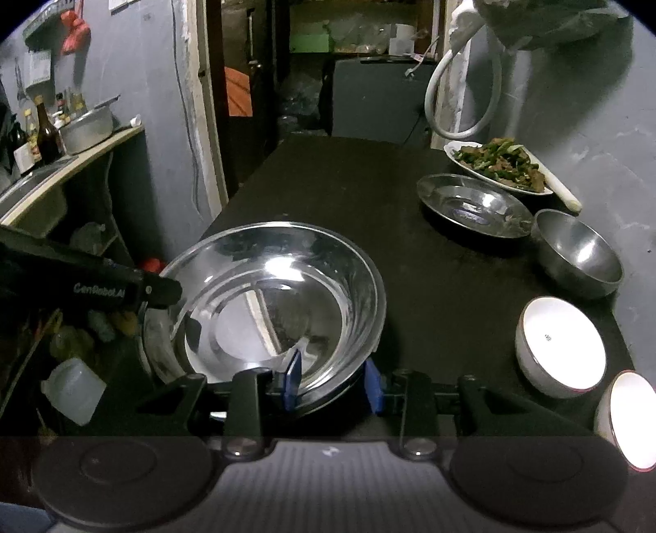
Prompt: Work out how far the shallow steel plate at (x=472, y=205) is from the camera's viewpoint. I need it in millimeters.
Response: 375 millimeters

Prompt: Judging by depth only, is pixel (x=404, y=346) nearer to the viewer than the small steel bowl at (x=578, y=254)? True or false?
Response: true

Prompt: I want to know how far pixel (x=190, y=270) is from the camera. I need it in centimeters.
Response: 20.6 centimeters

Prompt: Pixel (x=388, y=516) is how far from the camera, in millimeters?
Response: 37 millimeters

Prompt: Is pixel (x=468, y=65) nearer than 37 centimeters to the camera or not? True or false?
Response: false

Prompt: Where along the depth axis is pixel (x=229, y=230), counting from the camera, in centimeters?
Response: 22.2 centimeters

